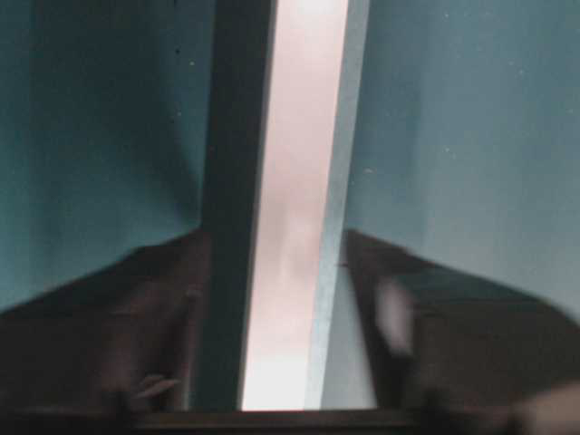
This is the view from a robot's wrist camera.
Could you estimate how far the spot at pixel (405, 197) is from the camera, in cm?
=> 15.9 centimeters
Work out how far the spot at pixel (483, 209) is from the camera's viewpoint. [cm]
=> 16.0 centimeters
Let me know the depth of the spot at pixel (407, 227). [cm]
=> 16.0 centimeters
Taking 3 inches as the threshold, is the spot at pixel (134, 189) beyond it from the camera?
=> Yep
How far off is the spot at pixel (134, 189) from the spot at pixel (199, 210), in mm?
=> 19 millimeters
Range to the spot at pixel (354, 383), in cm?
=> 17.7 centimeters
